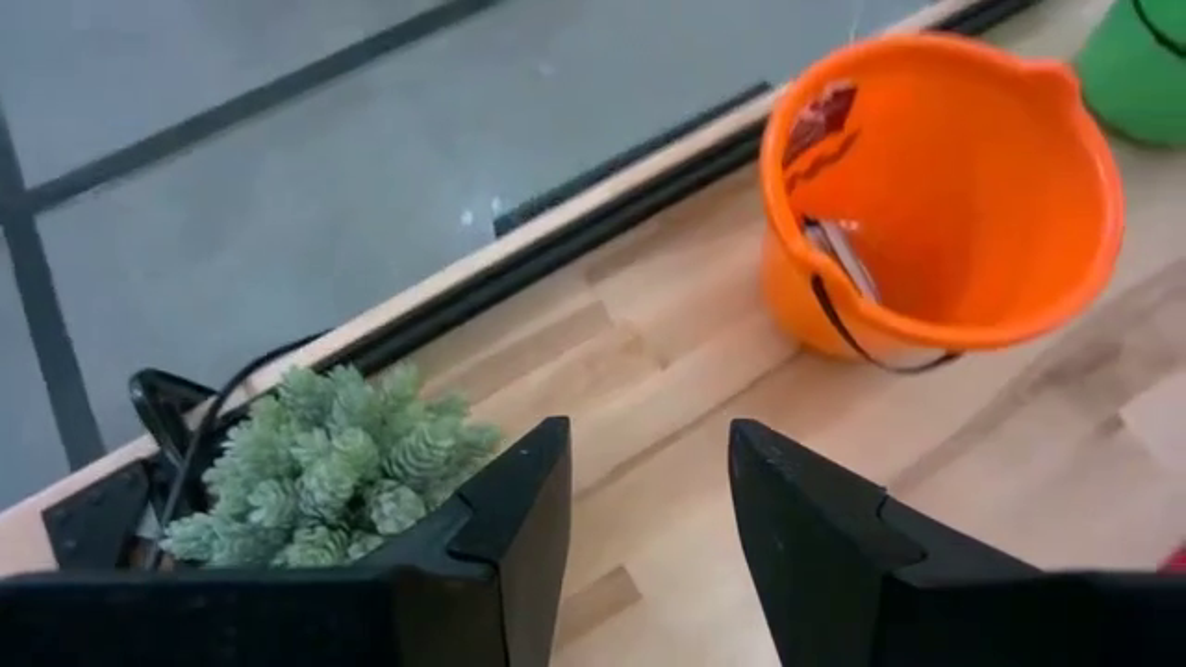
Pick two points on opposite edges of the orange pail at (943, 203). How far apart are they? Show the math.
Physical span ≈ 16.7 cm
Edges: (764, 203), (1123, 203)
Apparent span = 1123 − 764 = 359 px
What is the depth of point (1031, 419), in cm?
38.0
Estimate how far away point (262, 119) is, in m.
1.454
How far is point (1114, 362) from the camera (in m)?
0.390
